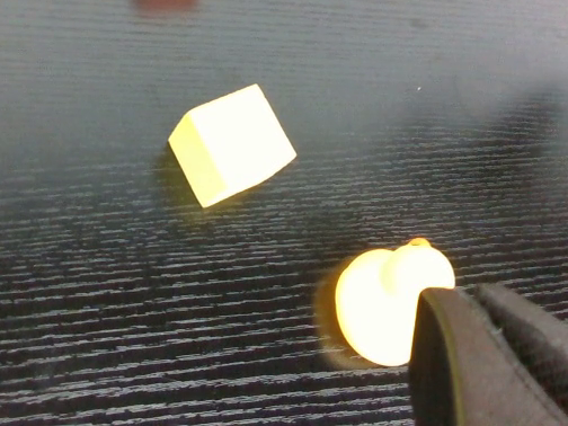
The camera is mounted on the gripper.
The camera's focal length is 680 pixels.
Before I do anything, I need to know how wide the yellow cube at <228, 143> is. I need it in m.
~0.049 meters
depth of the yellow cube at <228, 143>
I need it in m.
~0.287 meters
